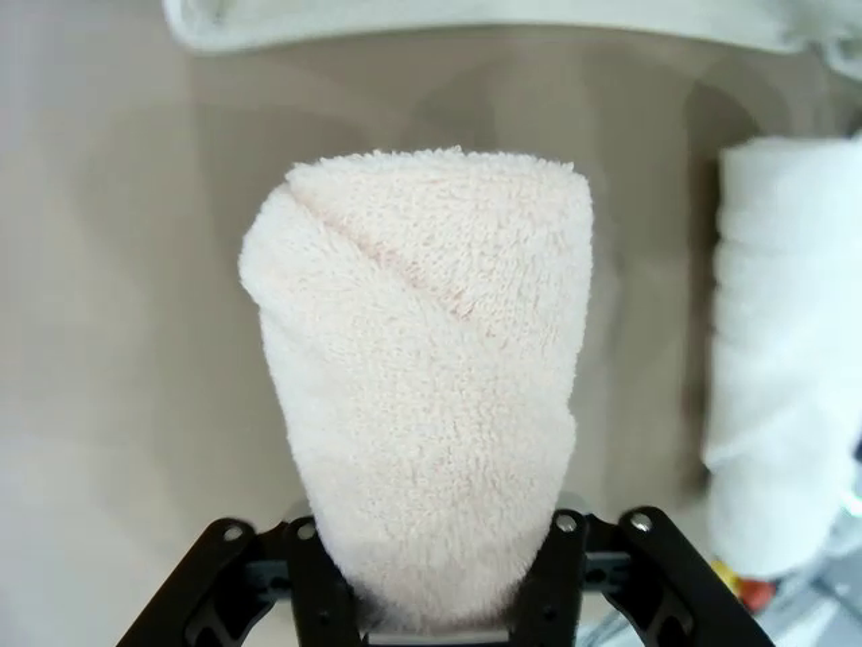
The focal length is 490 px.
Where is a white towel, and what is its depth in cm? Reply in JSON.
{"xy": [418, 282], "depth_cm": 8.5}
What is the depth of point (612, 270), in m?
0.17
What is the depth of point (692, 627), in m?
0.07
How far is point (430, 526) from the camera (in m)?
0.09
